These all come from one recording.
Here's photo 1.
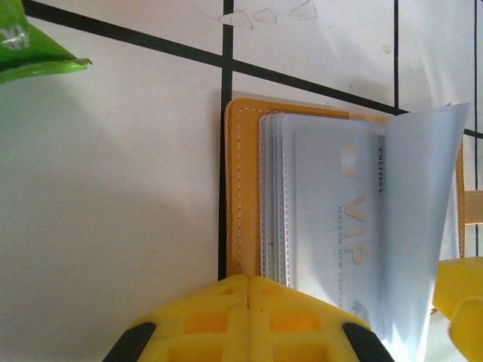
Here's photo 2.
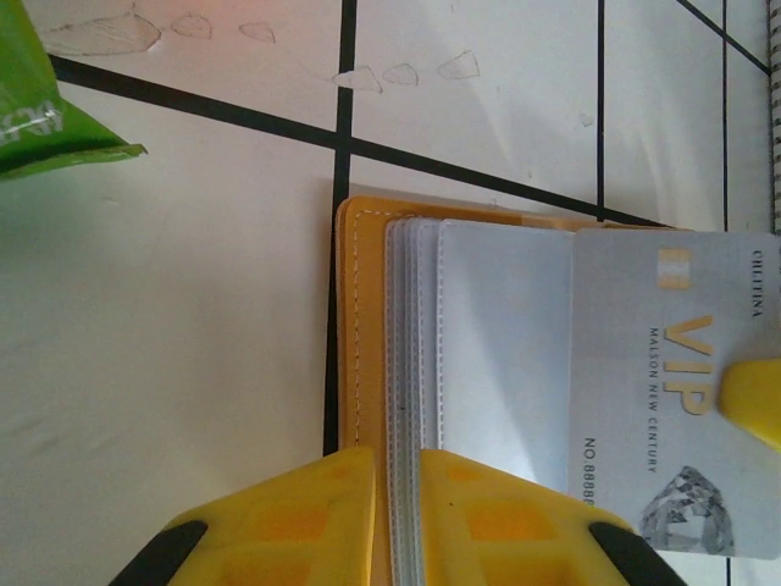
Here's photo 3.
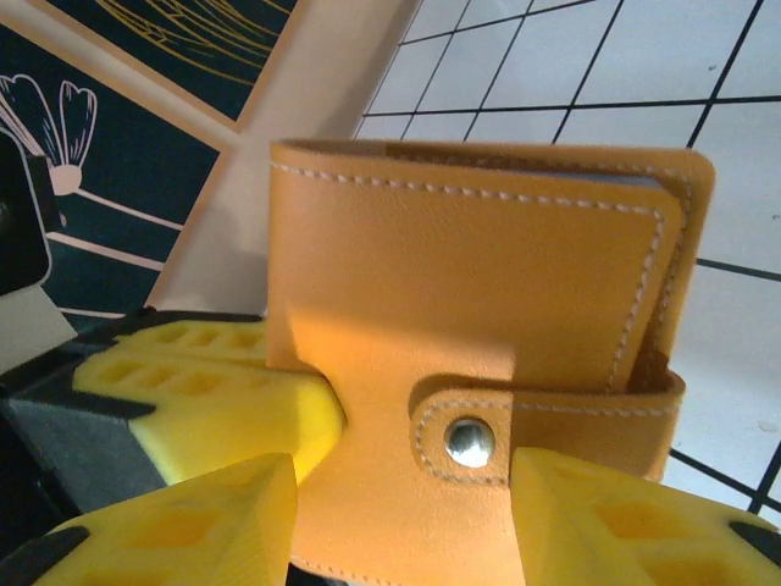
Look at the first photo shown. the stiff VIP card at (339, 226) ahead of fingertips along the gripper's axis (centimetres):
2
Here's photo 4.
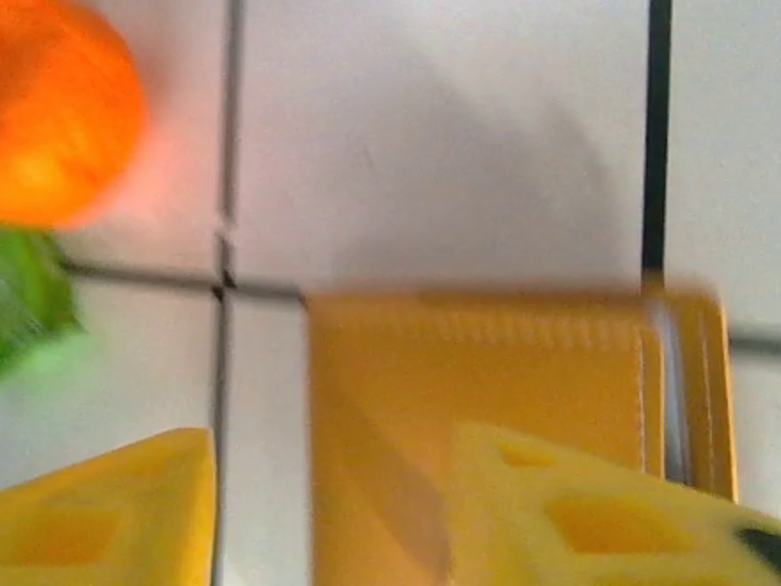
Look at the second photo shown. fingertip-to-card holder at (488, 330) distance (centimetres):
4
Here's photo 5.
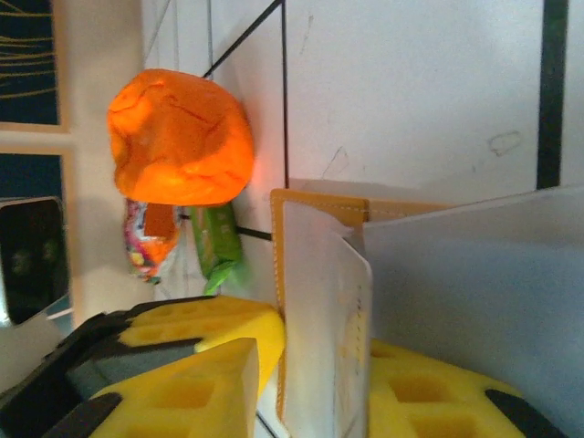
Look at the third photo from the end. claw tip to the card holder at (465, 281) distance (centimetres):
4
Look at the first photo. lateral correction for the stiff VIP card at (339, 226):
right
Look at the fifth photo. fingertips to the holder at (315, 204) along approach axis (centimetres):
5
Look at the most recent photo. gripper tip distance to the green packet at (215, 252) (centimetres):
11
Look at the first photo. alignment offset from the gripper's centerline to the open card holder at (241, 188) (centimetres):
0 left, then 3 up
